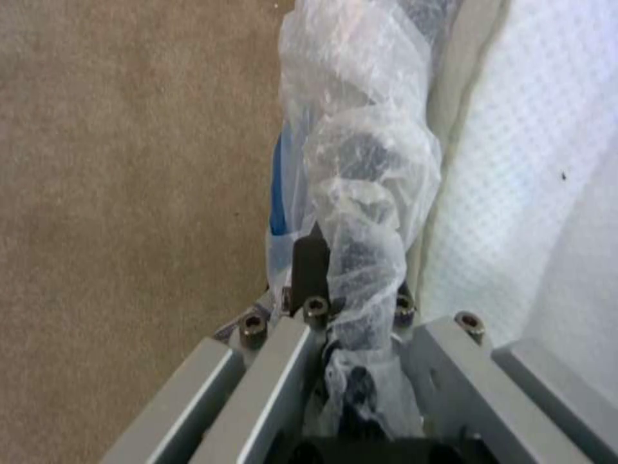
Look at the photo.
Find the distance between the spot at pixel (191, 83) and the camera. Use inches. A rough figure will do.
19
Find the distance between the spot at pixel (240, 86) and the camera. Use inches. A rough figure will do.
20
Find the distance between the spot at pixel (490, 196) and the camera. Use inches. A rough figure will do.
5
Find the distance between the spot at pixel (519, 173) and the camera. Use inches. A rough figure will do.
5
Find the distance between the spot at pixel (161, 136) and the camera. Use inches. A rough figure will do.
18
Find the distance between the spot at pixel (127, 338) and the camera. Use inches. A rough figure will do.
15
